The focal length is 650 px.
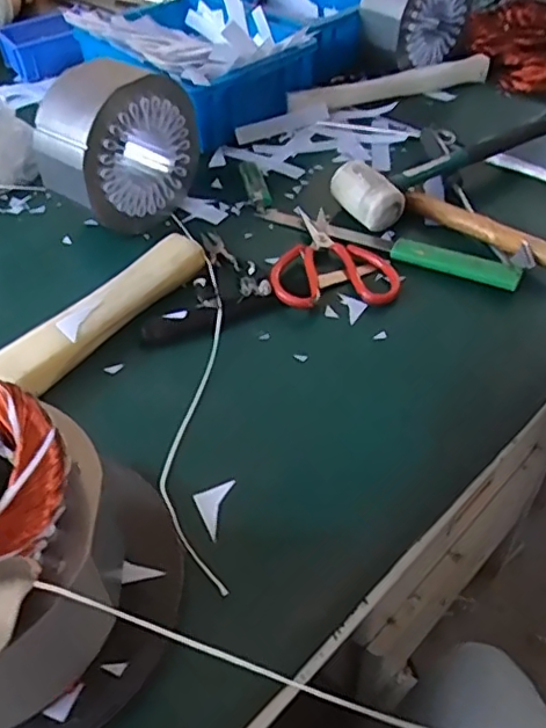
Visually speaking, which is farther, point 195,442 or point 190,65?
point 190,65

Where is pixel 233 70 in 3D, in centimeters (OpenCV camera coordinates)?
(-4.4, -32.6, 71.0)

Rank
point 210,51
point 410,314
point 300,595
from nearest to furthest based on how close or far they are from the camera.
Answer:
1. point 300,595
2. point 410,314
3. point 210,51

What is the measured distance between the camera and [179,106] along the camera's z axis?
0.611 metres

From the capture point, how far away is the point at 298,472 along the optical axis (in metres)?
0.459

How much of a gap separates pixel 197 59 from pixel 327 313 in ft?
1.156

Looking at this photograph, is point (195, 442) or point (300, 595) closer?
point (300, 595)

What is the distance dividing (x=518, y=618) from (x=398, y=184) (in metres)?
0.768

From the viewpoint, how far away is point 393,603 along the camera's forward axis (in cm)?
73.6

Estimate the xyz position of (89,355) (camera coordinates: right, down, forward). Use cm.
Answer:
(-14.6, -0.7, 51.3)

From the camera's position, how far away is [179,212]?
26.48 inches

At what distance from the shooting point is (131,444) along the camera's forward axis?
45.5cm

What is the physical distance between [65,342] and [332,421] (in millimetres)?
215

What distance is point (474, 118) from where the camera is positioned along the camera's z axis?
780 mm

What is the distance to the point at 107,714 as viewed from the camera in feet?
1.108

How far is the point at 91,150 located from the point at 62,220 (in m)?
0.131

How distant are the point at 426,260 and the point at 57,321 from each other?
0.330 meters

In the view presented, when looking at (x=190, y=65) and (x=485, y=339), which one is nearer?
(x=485, y=339)

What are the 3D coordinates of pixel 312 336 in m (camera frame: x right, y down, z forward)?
(0.033, -0.023, 0.543)

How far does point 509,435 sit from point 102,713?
33.9cm

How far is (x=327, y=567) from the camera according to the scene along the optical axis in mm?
418

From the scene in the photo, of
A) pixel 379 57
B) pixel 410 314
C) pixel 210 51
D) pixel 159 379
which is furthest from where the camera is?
pixel 379 57

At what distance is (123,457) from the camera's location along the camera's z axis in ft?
1.465
